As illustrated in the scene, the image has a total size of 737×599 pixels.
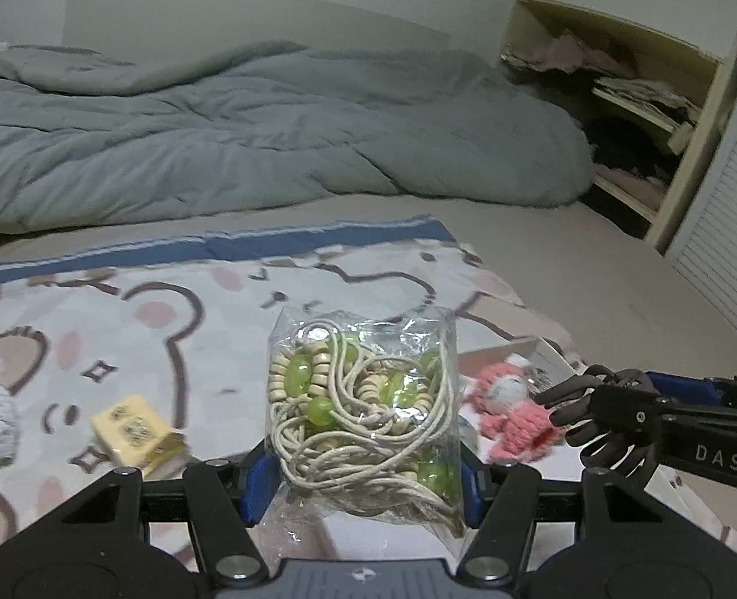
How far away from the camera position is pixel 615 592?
0.143ft

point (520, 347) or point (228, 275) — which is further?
point (228, 275)

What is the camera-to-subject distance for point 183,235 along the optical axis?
58.3 cm

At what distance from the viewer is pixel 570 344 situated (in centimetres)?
52.0

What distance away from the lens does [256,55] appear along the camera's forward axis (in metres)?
0.90

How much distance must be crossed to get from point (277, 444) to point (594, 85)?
1.41 meters

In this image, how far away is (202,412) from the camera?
347 millimetres

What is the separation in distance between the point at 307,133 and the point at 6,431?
2.208ft

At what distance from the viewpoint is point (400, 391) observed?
138mm

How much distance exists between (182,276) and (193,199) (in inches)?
8.82

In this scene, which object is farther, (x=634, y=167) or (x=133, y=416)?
(x=634, y=167)

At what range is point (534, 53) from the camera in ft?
3.96

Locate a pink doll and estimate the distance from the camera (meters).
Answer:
(511, 405), 0.381 meters

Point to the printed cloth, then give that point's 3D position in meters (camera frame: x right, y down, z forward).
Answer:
(81,329), at (-0.307, 0.024, 0.375)

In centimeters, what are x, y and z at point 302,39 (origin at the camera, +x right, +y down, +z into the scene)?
(-18.0, -74.2, 102.1)

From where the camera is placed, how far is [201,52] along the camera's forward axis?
0.85 m

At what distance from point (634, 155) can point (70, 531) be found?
59.95 inches

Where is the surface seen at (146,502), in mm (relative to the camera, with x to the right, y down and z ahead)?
(-51, 45, 78)

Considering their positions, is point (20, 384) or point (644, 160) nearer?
point (20, 384)
